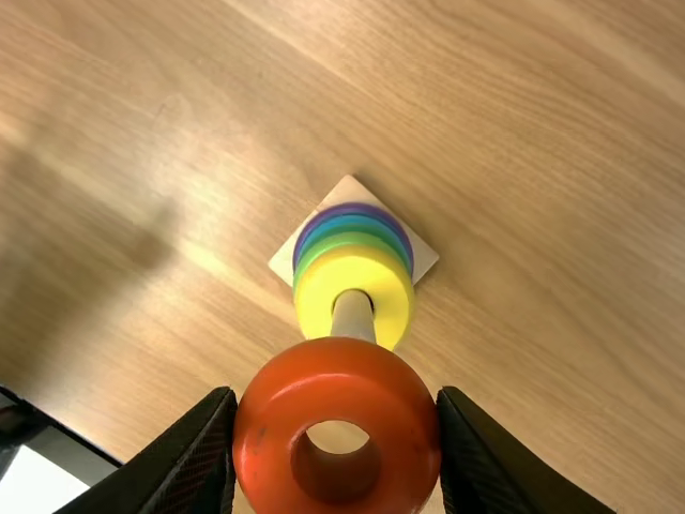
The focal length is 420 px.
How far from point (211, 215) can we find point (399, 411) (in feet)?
0.83

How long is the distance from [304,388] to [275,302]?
23.3 centimetres

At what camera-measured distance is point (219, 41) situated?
0.933 ft

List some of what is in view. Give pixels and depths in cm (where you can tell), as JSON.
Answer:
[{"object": "orange ring", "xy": [269, 429]}, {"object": "peg", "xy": [353, 319], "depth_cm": 13.7}, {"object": "yellow ring", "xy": [316, 301]}]

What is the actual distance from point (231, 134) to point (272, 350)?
6.32 inches

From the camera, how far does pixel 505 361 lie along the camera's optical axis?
30.6 cm

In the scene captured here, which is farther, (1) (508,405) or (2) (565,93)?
(1) (508,405)

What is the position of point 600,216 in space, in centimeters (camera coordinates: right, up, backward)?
(18.6, 2.9, -28.8)

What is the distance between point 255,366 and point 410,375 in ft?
0.82

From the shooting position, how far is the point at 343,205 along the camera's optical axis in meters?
0.26

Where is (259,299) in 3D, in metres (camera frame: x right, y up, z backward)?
(-0.056, -0.030, -0.308)

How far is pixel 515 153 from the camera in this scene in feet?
0.94

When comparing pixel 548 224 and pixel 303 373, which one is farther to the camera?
pixel 548 224

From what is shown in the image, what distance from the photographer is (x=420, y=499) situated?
0.264ft

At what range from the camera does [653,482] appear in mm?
314

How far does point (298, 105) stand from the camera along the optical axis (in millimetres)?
288

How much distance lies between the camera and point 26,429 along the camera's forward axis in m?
0.34
